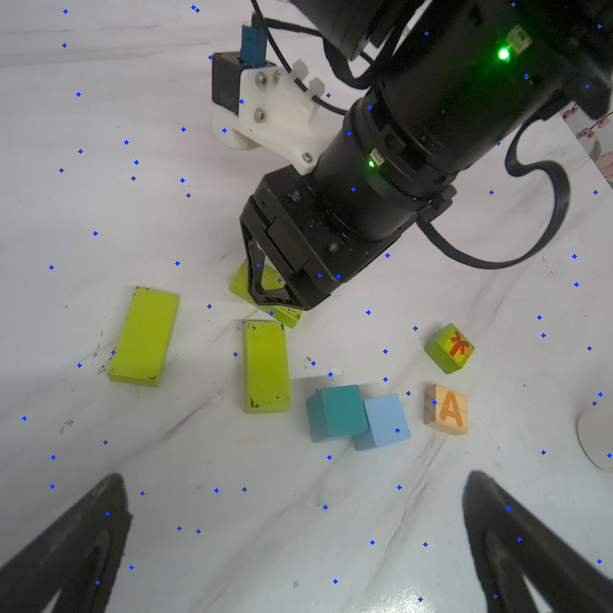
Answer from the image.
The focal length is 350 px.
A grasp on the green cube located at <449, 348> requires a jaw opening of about 3.4 cm.
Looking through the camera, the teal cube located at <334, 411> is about 22.9 cm away.
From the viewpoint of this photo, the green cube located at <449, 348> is 29.7 cm away.
